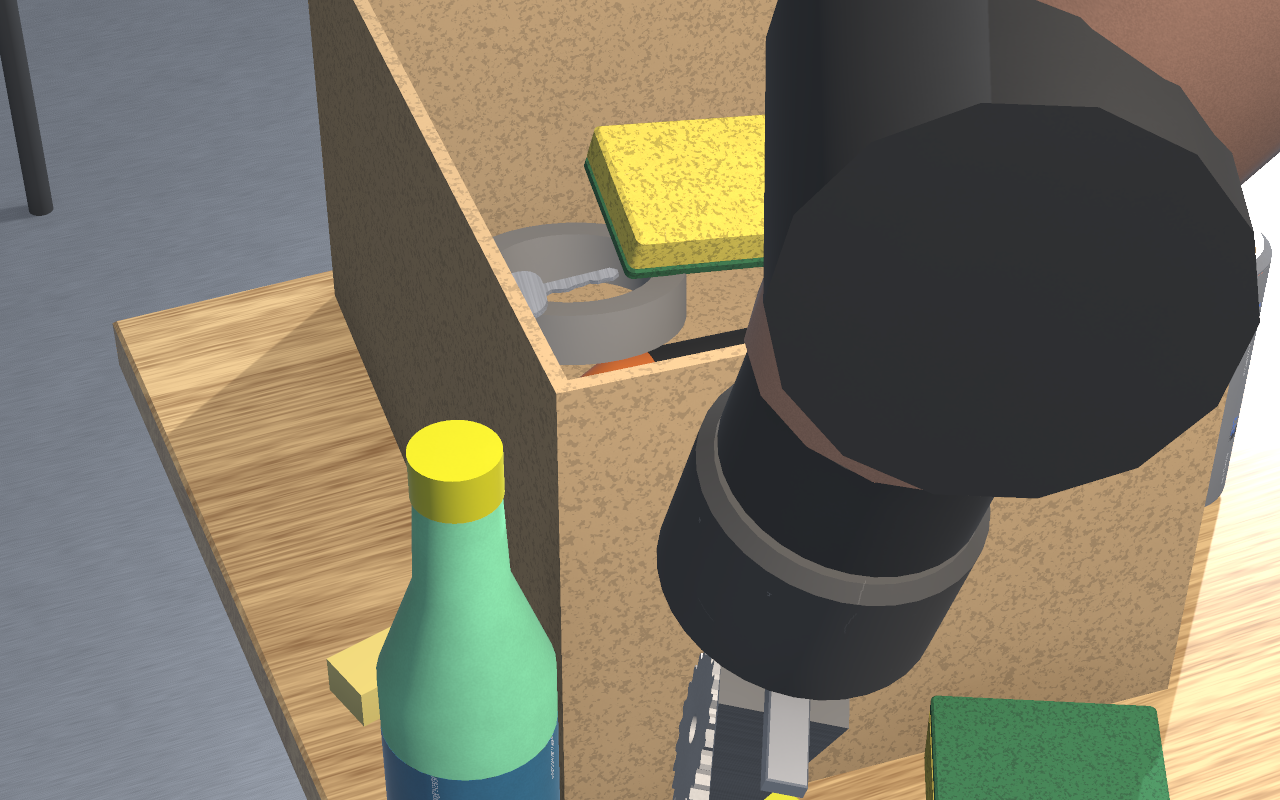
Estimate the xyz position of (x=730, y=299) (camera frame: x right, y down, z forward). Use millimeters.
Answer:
(45, -50, 1185)

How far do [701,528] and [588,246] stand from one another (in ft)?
1.677

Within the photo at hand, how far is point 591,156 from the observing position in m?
1.092

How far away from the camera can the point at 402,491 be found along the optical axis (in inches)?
42.22

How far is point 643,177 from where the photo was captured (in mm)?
1071

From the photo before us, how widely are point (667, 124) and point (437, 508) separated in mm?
407

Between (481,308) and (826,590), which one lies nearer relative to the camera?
(826,590)

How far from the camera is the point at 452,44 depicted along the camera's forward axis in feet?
3.675

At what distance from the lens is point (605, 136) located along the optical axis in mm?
1081

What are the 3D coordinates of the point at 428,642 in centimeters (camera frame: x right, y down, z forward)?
(-6.8, 7.8, 76.0)

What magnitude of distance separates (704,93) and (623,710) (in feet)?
1.351

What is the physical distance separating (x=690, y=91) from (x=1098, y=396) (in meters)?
0.691

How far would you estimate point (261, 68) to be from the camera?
3.003 meters

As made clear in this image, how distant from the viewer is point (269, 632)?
1000mm

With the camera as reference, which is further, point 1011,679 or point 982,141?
point 1011,679

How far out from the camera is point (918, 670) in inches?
36.11

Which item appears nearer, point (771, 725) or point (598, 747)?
point (771, 725)
